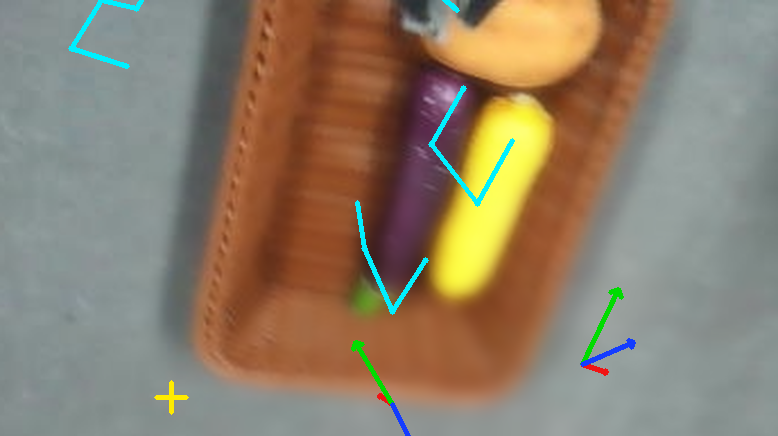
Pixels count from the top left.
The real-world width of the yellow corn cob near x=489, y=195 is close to 0.039 m.
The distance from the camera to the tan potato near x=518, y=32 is 0.478 m.
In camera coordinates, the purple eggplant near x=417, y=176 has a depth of 0.528 m.
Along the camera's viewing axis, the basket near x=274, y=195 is 0.568 m out.
